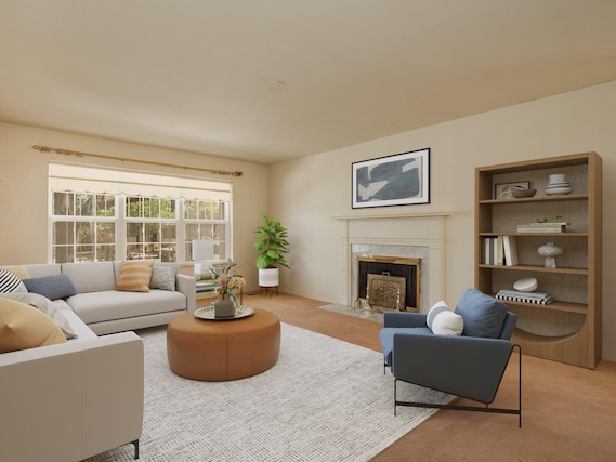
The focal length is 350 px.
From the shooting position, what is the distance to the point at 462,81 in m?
3.42

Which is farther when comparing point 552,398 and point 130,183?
point 130,183

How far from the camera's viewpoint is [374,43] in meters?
2.70

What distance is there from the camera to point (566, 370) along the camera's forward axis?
10.7ft

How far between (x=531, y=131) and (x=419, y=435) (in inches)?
136

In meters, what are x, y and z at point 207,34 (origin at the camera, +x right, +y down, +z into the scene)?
(-0.73, -1.43, 2.52)

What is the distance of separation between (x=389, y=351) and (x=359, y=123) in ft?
10.1

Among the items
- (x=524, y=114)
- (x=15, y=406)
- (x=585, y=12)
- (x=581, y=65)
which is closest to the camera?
(x=15, y=406)

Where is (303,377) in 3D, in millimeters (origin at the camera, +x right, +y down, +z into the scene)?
(-40, 1246, 3005)

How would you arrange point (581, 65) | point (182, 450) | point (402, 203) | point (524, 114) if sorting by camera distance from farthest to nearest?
point (402, 203) → point (524, 114) → point (581, 65) → point (182, 450)

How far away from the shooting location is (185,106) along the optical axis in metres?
3.94

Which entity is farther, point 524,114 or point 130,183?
point 130,183

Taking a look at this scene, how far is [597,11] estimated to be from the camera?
2.36 m

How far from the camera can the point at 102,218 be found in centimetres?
535

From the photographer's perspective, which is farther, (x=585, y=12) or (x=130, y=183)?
(x=130, y=183)

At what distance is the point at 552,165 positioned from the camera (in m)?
3.67

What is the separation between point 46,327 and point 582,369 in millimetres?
4255

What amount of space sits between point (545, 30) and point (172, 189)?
536cm

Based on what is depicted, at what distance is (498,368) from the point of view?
2.30 metres

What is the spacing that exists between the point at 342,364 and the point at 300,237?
3.71 metres

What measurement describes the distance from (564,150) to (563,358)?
2091 millimetres

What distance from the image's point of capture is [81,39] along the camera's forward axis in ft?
8.40

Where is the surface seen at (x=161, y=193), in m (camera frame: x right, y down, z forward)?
(-2.49, -0.65, 5.91)
